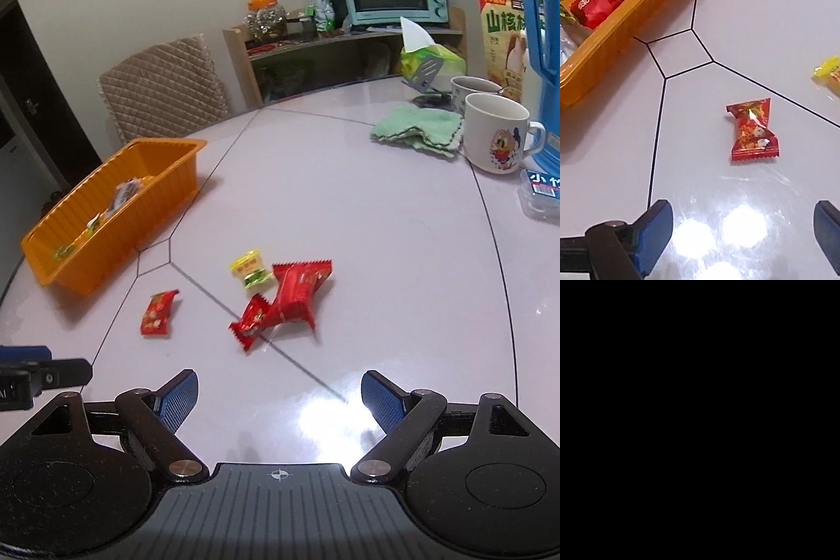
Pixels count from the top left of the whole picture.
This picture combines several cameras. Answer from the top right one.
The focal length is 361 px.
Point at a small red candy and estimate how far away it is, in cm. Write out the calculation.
Location: (753, 129)
Endpoints: (748, 101), (755, 159)
Span in pixels = √((755 - 748)² + (159 - 101)²) = 58 px
True span ≈ 4.2 cm
Distance from the camera = focal length · true span / span in pixels = 361 · 4.2 / 58 = 26.1 cm
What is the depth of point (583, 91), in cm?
26.1
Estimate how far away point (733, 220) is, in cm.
23.3
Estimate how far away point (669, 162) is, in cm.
25.0
